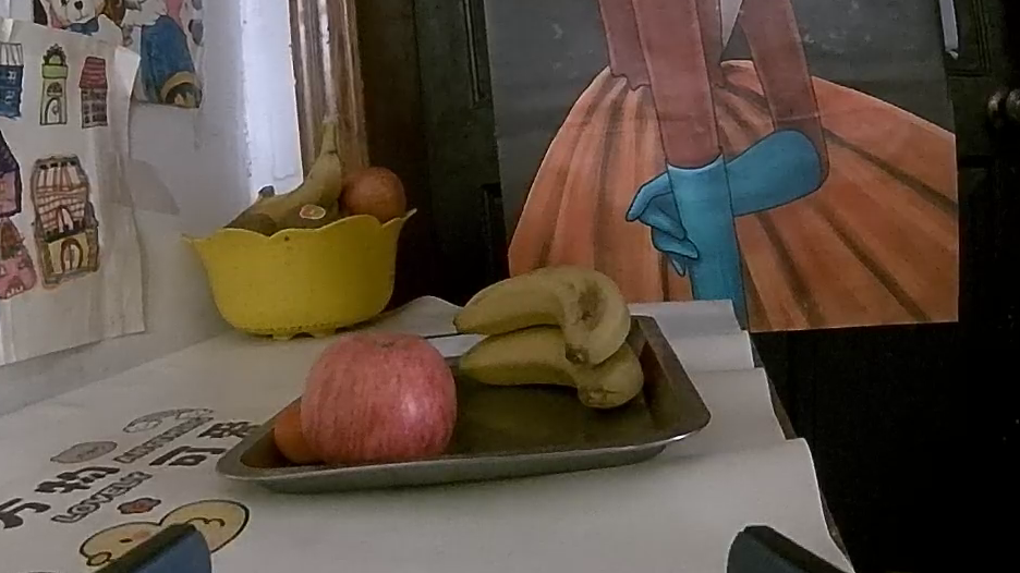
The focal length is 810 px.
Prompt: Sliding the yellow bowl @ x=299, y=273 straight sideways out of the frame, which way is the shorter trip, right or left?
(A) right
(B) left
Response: (B)

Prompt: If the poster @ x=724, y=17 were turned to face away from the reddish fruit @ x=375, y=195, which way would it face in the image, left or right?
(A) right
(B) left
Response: (A)

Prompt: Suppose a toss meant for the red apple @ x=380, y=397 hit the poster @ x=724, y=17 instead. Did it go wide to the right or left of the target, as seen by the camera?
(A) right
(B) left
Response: (A)

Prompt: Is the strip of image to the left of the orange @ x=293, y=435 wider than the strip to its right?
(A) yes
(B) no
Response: (B)

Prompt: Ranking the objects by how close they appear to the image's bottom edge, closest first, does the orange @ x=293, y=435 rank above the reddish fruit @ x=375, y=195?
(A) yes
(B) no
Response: (A)

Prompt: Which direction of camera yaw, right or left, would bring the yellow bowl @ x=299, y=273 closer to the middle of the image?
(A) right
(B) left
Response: (B)

